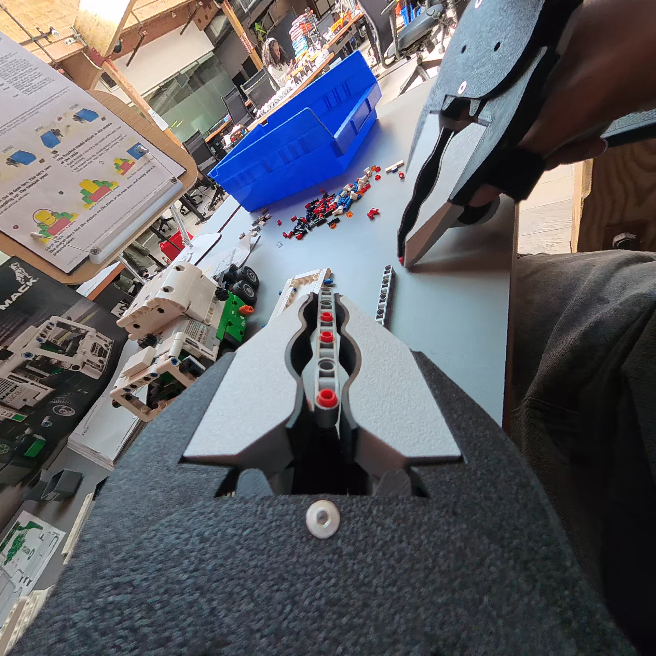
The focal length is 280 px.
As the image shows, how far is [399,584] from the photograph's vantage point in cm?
4.2

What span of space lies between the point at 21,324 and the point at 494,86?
1.815 feet

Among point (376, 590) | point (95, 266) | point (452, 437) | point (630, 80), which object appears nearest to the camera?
point (376, 590)

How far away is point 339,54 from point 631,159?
4794 mm

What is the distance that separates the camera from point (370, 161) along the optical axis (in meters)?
0.418

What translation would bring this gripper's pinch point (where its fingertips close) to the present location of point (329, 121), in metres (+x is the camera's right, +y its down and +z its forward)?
(0.003, -0.410, 0.414)

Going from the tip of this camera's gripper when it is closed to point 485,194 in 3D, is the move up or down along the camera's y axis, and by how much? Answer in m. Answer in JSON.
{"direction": "up", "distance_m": 0.073}

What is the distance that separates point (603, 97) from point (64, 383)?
0.608m

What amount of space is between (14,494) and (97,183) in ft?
1.592

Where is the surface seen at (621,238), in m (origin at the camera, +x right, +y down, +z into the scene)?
(0.762, -0.232, 0.715)

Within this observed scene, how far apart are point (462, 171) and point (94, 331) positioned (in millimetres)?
524

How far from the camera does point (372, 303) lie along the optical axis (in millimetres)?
231

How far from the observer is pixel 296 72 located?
2.961 metres

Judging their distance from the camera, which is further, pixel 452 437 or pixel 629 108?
pixel 629 108

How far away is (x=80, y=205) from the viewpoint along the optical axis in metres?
0.472

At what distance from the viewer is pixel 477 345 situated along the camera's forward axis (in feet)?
0.532

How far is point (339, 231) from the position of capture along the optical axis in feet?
1.110

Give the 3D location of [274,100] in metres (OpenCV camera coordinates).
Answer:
(-0.577, -2.449, 2.969)

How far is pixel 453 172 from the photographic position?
0.173 meters

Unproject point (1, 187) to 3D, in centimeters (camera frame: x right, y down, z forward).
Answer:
(-52.1, -22.4, 43.9)

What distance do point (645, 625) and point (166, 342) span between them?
32.4cm

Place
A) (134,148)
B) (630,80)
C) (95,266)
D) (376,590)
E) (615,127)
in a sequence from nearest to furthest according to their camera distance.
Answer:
(376,590), (630,80), (615,127), (95,266), (134,148)

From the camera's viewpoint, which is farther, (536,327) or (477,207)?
(536,327)

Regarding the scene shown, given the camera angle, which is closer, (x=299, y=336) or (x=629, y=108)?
(x=299, y=336)

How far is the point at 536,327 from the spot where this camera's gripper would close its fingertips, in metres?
0.283

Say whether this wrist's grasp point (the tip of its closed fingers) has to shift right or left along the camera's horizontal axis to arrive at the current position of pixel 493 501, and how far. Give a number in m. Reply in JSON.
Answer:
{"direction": "right", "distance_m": 0.034}

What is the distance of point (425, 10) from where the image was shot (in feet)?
7.869
